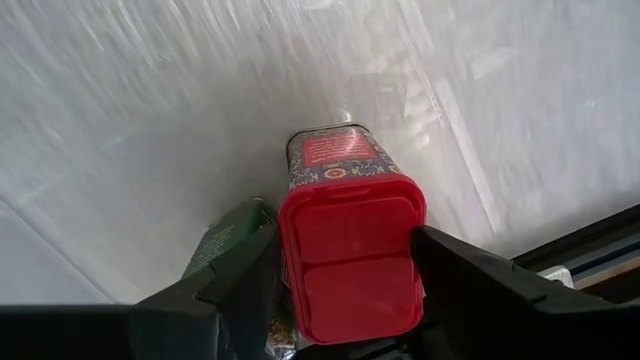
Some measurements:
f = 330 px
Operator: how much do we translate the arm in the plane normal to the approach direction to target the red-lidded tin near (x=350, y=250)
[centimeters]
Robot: 0.1 centimetres left / 0.1 centimetres down
